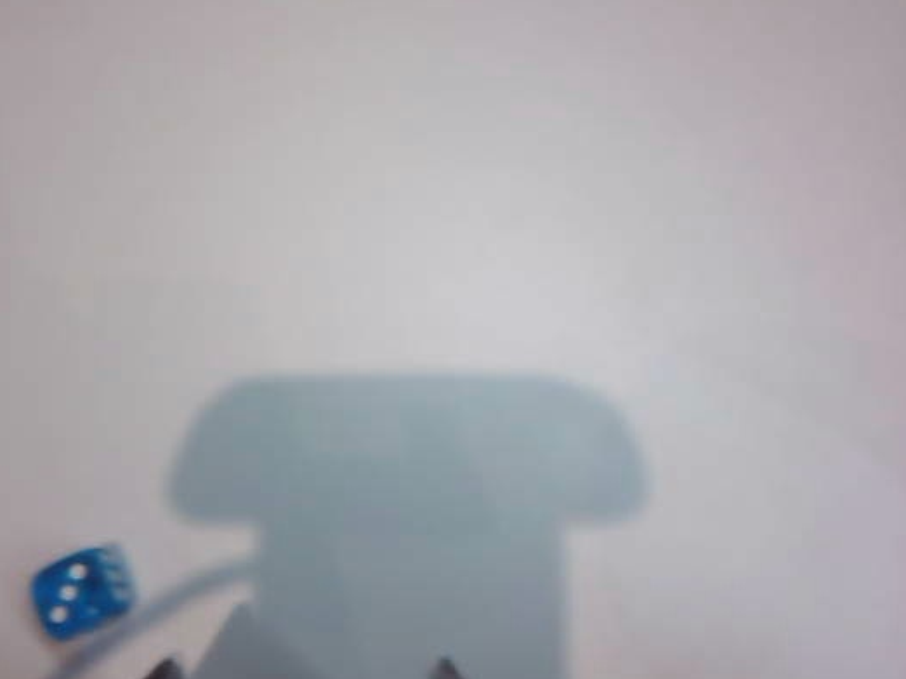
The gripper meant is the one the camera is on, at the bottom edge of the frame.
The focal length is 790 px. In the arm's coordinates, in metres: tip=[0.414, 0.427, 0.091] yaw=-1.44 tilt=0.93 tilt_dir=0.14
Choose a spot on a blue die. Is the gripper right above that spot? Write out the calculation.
Blue die: pixel (84, 589)
Spot straight below the gripper: (334, 661)
Error right in the picture ≈ -0.040 m
Error up in the picture ≈ 0.010 m
Picture right, in the arm's axes = (cos(yaw), sin(yaw)) = (cos(-1.44), sin(-1.44)) = (0.130, -0.991)
Picture up, in the arm's axes = (-sin(yaw), cos(yaw)) = (0.991, 0.130)
Move = error right · picture right + error up · picture up = -0.040 · (0.130, -0.991) + 0.010 · (0.991, 0.130) = (0.005, 0.041) m
Goal = tip + move = (0.414, 0.427) + (0.005, 0.041) = (0.419, 0.468) m
Length of the move = √(0.005² + 0.041²) = 0.041 m
Lined up (within 0.02 m)? 0.041 ≥ 0.02, so no
